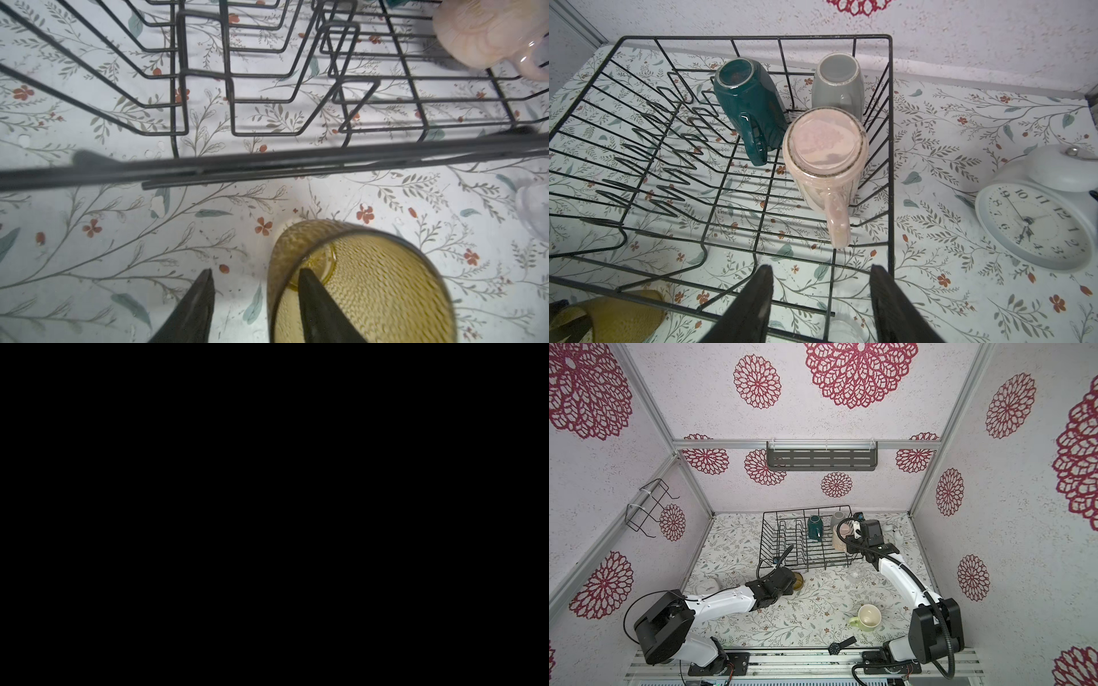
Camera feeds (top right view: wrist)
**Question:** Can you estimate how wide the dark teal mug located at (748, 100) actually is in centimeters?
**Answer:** 7.4

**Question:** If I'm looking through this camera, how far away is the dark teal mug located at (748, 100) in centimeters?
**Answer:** 23.8

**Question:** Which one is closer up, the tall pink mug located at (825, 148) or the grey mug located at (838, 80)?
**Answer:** tall pink mug

